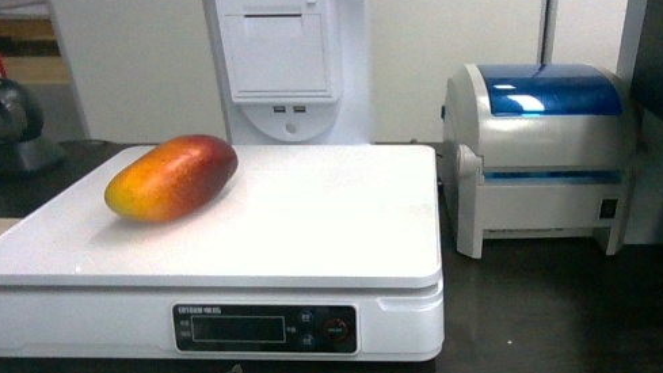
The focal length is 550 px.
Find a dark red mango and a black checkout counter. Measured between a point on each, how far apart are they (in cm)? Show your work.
Dark red mango: pixel (170, 178), depth ≈ 42.9 cm
Black checkout counter: pixel (561, 334), depth ≈ 46.5 cm
Difference across the image ≈ 34.0 cm
Depth difference = 46.5 − 42.9 = 3.6 cm
Distance = √(difference across the image² + depth difference²) = √(34.0² + 3.6²) = 34.2 cm
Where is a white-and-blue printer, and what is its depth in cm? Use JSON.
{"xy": [541, 149], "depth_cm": 51.3}
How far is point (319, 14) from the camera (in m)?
0.586
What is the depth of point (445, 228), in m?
0.624
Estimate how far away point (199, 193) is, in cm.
45.1
